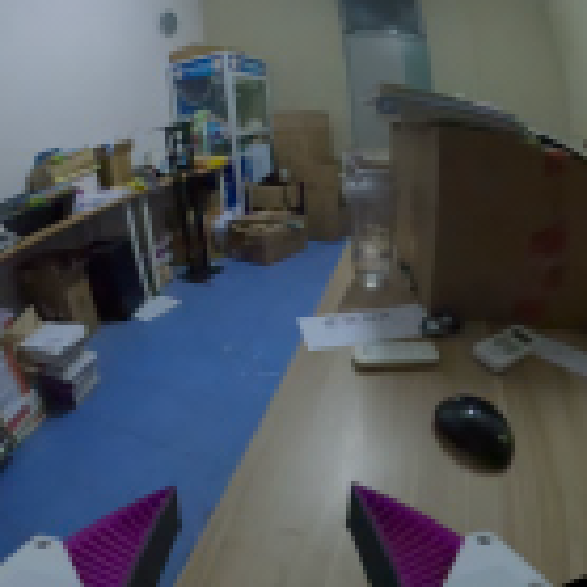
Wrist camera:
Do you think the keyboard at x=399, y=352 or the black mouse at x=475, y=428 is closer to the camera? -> black mouse
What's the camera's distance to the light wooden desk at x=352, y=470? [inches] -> 12.7
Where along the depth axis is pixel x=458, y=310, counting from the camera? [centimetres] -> 57.9
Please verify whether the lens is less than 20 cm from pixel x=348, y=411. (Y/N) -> N
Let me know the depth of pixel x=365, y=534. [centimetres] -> 11.8
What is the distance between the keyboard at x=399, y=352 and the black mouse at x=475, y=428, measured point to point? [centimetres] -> 16.6
